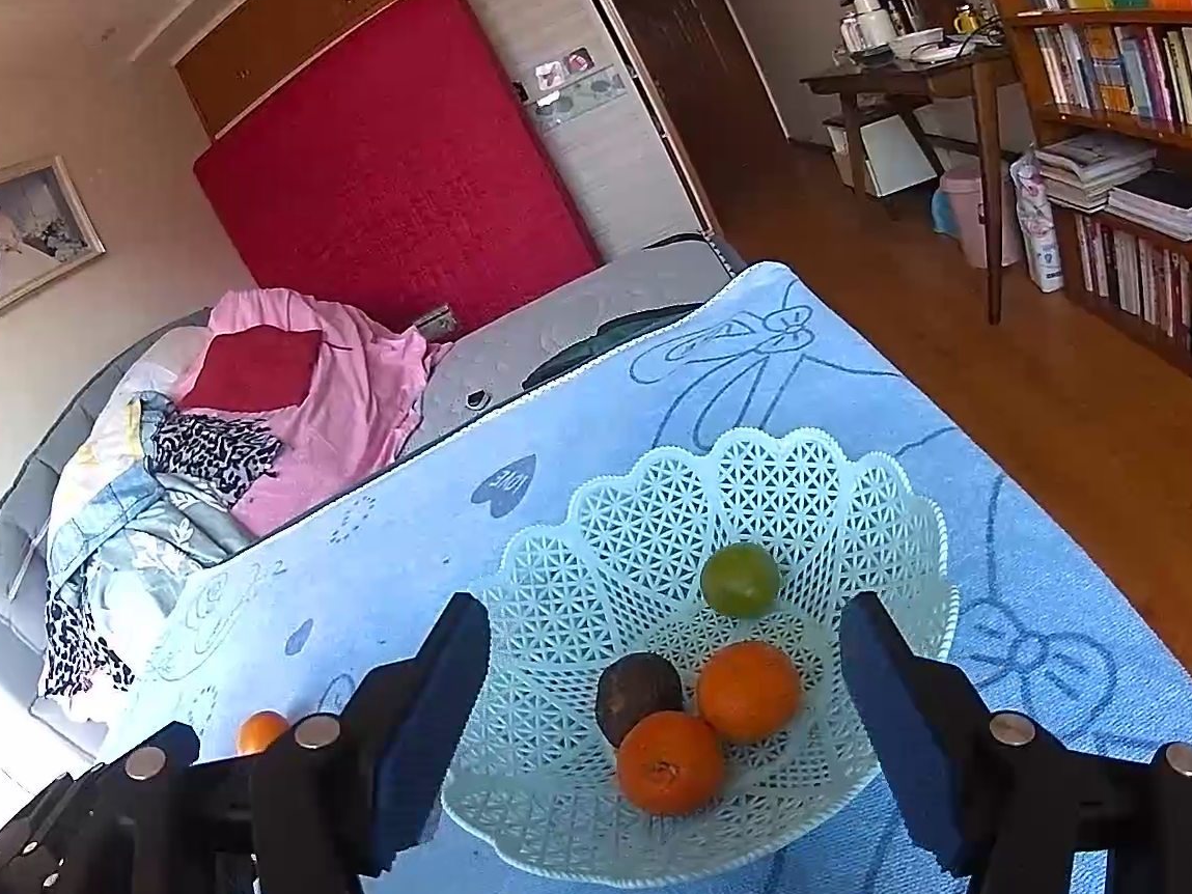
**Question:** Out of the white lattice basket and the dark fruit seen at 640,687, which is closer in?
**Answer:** the dark fruit

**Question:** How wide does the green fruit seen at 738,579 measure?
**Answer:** 3.5 centimetres

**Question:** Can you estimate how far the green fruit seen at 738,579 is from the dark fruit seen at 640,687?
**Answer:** 6.3 centimetres

